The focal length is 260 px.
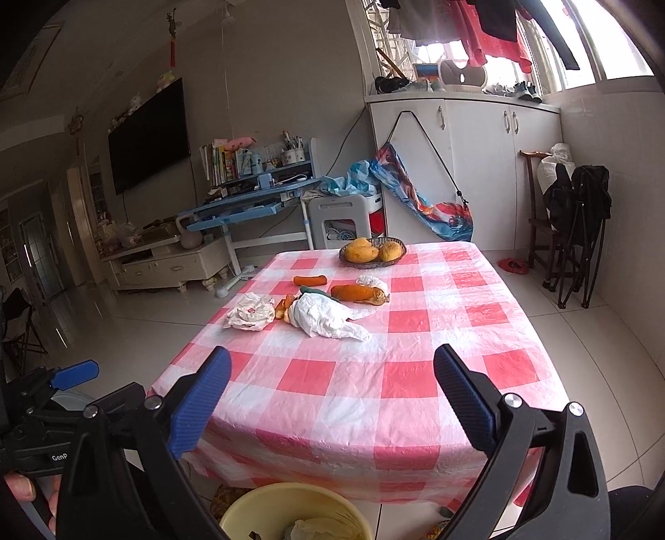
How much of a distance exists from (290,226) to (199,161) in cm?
92.8

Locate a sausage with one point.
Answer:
[310,281]

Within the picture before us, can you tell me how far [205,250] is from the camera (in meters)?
1.557

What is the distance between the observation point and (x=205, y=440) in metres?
0.283

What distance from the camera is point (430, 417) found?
19.2 centimetres

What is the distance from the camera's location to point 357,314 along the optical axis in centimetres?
37.2

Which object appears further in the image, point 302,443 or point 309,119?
point 309,119

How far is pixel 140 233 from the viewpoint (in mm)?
1835

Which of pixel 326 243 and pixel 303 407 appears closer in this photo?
pixel 303 407

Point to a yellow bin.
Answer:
[291,513]

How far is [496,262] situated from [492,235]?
17.0 centimetres

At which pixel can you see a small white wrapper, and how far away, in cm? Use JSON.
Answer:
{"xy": [373, 283], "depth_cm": 41.6}

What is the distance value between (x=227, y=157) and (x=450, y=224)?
4.681 ft

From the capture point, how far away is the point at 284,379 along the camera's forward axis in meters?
0.271

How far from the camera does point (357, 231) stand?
132.6cm

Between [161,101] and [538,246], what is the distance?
9.561 feet

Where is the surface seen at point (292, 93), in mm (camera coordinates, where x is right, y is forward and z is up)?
(-254, 1315, 1191)

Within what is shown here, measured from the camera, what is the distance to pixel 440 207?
1.212 meters

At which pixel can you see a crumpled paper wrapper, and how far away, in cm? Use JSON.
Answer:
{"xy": [252, 314], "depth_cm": 36.0}

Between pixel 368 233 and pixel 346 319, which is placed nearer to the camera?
pixel 346 319

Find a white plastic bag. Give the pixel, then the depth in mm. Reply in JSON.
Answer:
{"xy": [328, 318], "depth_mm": 343}

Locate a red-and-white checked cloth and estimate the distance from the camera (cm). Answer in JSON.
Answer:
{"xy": [374, 374], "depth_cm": 26.0}

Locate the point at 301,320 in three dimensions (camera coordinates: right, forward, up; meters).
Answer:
(-0.042, 0.350, -0.057)
